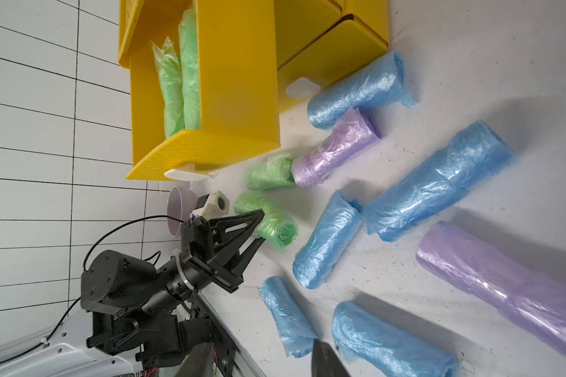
* **forward end effector travel left to the green roll seen at 275,228:** 8.8 in
* **fingertips to the light blue crinkly plastic roll seen at 296,331:** 9.4 in
* **the green roll seen at 275,228 left or right of hand:** right
